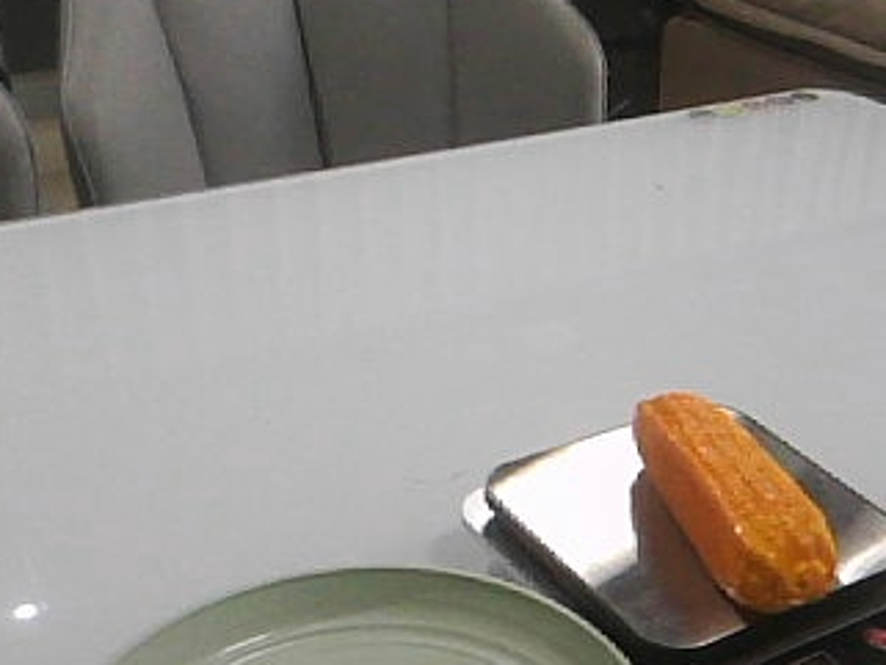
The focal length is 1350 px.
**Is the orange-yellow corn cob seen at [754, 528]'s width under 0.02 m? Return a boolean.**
false

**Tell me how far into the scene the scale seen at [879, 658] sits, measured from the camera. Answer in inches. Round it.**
20 in

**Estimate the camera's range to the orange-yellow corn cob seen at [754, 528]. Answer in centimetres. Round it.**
48 cm

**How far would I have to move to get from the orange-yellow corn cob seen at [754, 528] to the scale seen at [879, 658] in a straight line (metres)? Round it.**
0.07 m

